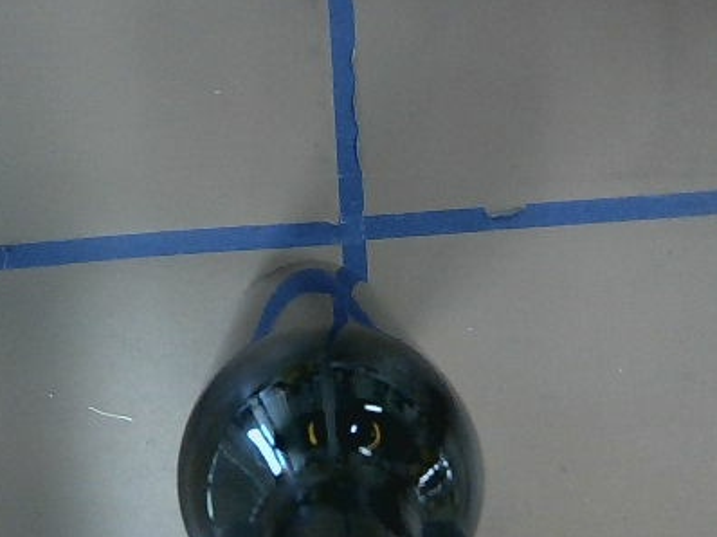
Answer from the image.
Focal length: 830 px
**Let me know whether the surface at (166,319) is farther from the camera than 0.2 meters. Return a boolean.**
True

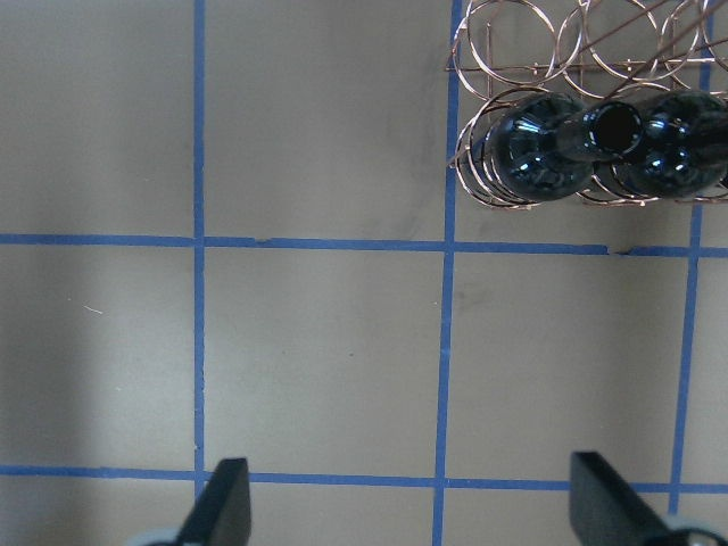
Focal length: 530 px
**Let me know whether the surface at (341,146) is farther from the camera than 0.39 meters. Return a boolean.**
True

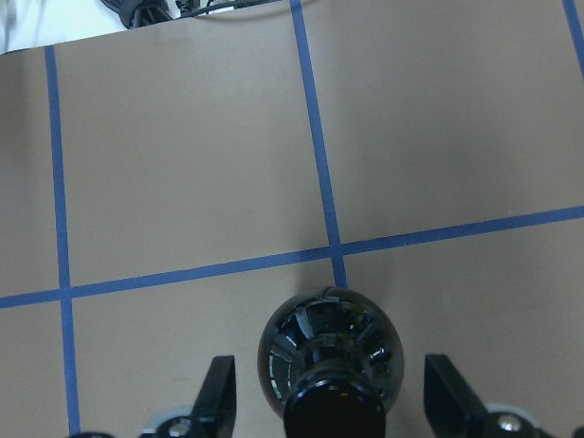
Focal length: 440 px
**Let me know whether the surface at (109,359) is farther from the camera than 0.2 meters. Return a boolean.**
True

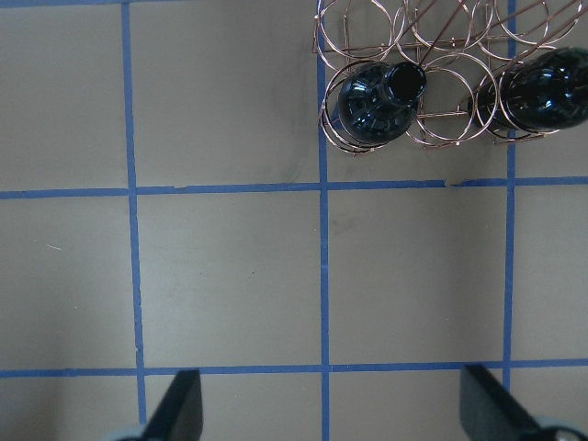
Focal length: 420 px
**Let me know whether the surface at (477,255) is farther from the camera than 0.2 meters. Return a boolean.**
True

